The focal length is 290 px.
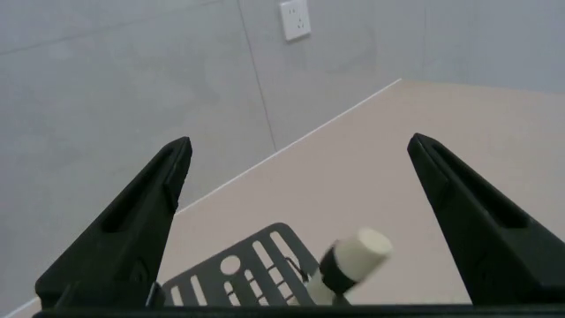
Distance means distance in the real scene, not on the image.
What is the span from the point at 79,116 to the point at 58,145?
0.06 meters

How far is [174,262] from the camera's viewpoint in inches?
21.42

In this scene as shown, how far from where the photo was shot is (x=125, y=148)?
22.87 inches

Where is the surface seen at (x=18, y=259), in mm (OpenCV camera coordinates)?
(-479, 170, 519)

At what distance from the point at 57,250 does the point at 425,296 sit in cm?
65.6

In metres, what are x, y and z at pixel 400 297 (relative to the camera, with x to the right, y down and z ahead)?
(0.168, 0.190, 0.412)

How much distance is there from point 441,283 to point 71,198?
65.3cm

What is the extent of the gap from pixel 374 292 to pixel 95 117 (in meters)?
0.56

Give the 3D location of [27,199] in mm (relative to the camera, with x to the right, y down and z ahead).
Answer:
(-445, 60, 500)

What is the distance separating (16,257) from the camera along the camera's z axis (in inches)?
20.35

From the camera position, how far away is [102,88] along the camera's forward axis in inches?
20.28

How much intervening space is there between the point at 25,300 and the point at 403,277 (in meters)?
0.70

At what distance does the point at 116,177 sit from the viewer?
1.910ft

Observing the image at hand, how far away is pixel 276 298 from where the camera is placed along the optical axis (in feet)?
0.73

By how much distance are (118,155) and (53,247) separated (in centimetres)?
21.1

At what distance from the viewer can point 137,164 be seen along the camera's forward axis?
1.952 feet

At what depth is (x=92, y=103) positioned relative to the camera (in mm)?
517

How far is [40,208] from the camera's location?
0.52 meters
